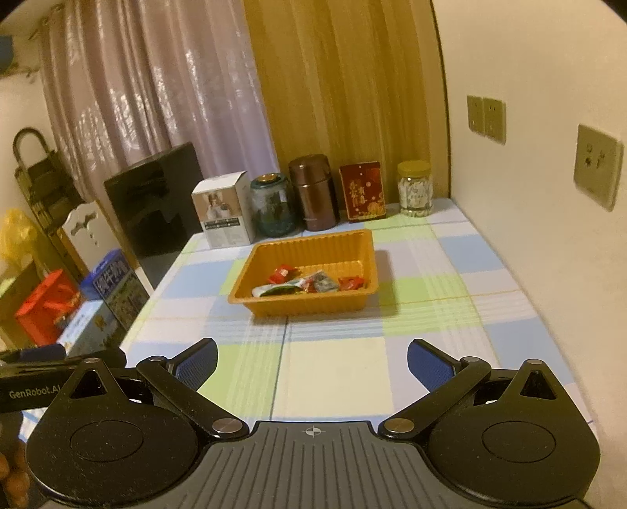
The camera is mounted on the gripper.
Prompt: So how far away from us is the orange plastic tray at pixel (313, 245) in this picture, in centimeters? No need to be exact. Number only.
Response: 66

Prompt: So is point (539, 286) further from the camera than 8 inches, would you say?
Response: Yes.

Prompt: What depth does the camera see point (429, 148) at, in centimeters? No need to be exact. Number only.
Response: 75

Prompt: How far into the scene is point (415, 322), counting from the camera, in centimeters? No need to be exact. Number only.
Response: 48

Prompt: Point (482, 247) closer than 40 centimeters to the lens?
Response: No.

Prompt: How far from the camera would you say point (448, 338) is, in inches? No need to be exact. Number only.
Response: 17

